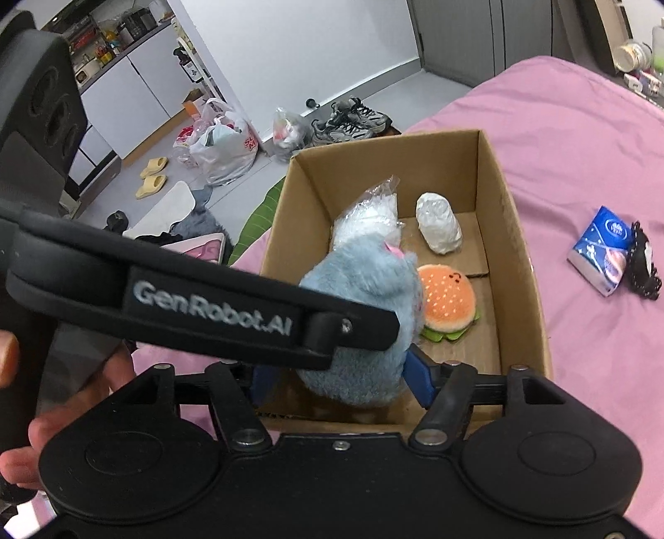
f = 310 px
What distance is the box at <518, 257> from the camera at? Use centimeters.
roughly 15.4 centimeters
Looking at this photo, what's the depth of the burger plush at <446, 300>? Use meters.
roughly 0.209 meters
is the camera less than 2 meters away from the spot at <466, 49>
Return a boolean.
true
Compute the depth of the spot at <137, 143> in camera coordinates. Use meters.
roughly 1.827 meters
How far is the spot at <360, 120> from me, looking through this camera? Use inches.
roughly 41.3 inches
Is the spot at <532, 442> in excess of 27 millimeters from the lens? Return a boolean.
true
